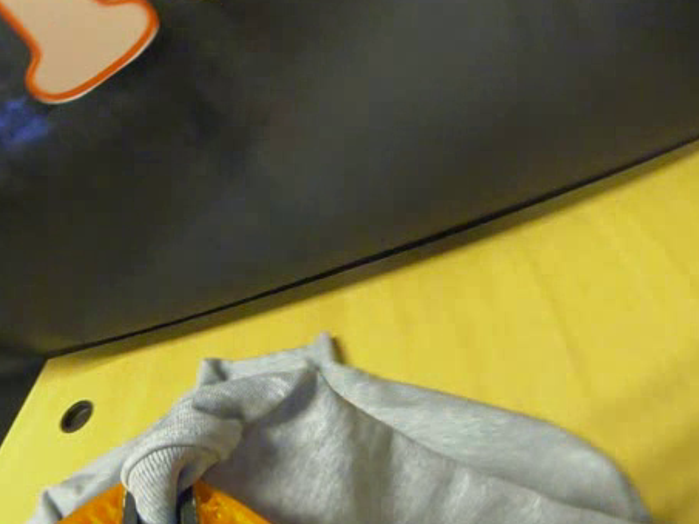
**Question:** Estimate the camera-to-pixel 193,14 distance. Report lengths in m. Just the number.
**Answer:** 0.348

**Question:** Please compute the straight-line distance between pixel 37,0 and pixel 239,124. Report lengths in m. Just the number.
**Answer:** 0.218

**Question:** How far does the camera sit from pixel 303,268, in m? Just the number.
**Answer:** 0.543

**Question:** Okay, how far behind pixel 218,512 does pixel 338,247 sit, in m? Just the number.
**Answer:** 0.418

